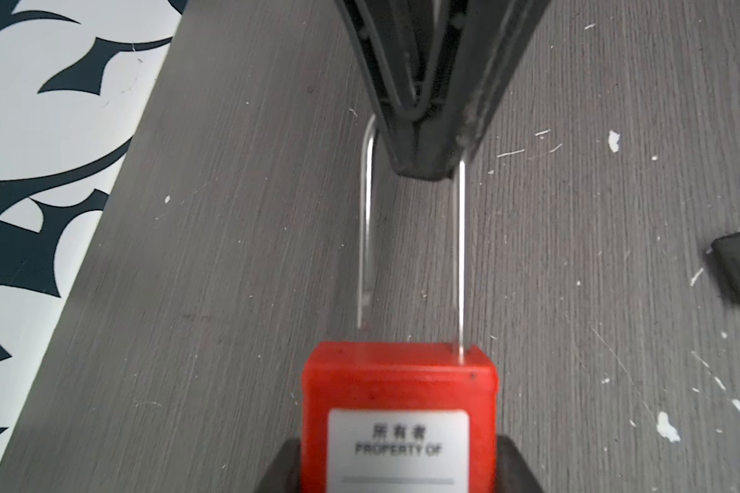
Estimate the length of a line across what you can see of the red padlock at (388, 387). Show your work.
True span ≈ 3.8 cm
Endpoints: (303, 386), (496, 390)
Apparent span = √((496 − 303)² + (390 − 386)²) = 193 px
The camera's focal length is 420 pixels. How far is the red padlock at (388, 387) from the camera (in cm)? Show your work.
Depth = focal length × true span / apparent span = 420 × 3.8 / 193 = 8.3 cm
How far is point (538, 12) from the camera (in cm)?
8.4
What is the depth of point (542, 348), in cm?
21.3
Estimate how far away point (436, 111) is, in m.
0.093
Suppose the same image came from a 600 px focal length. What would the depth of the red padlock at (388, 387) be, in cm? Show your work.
Depth = focal length × true span / apparent span = 600 × 3.8 / 193 = 11.8 cm
